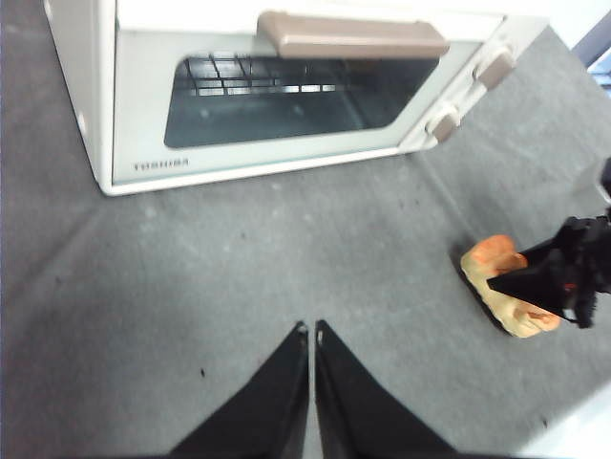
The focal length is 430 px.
| end effector aim correction toward the handle located at (296, 35) | left by 1 cm, up by 9 cm |
| fingertip plane to the handle located at (296, 35) | 15 cm |
